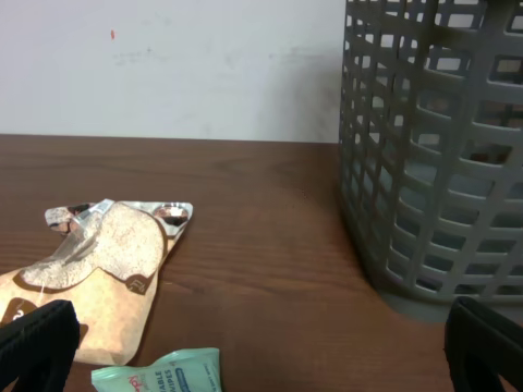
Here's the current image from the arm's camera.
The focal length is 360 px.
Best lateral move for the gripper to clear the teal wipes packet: right.
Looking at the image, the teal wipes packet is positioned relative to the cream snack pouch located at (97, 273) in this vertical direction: down.
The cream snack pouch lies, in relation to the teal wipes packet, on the left side of it in the image.
